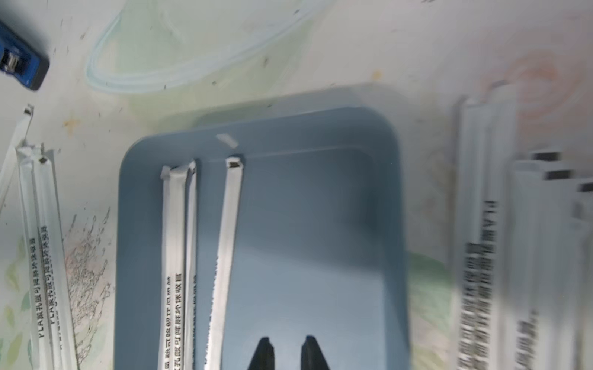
Tell me which of the surface at (241, 155) and the surface at (362, 325) sits nearer to the lens.
surface at (362, 325)
which one closer to camera, the surface at (403, 353) or the surface at (30, 166)?
surface at (403, 353)
How far into the scene is the surface at (45, 78), counting from the camera (metres)?
0.267
is the camera less than 0.3m away from the surface at (447, 27)
Yes
